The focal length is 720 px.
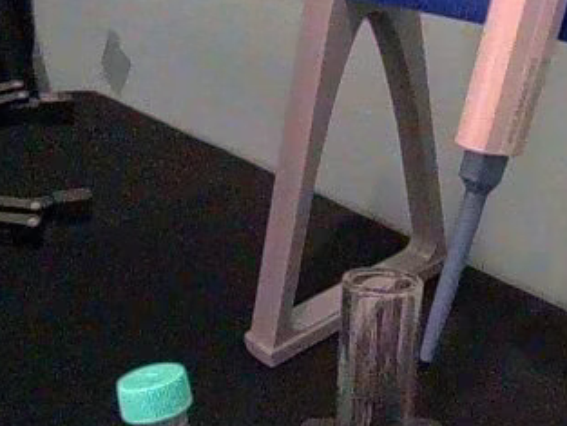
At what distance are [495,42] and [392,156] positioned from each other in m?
0.28

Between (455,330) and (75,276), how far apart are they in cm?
26.0

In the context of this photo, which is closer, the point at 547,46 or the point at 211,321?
the point at 547,46

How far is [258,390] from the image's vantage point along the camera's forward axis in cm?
39.3

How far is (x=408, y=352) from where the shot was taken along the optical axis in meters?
0.14

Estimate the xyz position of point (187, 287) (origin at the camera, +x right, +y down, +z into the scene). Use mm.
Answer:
(-64, 50, 486)

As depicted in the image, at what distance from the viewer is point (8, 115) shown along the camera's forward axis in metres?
0.40

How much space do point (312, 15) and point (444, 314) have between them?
162 mm

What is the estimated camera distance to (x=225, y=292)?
18.82 inches

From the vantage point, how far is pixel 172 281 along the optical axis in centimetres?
49.1

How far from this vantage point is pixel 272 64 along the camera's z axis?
60.5 centimetres

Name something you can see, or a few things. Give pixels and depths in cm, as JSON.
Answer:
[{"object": "tube", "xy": [377, 377], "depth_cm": 13.7}]

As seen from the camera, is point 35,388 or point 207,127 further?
point 207,127

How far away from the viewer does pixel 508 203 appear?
45.9 cm

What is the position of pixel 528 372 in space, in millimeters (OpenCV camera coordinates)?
(139, 91, 395)

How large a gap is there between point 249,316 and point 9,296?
16.0cm

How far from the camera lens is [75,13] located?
848 mm

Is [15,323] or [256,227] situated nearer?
[15,323]
